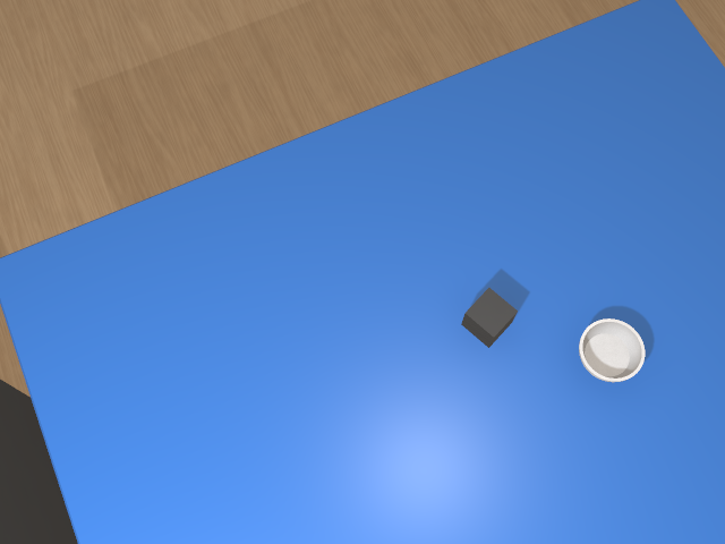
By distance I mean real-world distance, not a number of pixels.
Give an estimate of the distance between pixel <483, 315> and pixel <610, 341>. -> About 12 cm.
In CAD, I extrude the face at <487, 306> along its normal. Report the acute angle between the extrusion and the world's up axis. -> About 0 degrees.
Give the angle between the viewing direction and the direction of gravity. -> About 21 degrees.
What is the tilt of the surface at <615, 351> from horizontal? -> About 0 degrees.
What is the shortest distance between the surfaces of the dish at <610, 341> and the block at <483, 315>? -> About 6 cm.
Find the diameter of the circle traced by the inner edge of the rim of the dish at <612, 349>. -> About 5 cm.
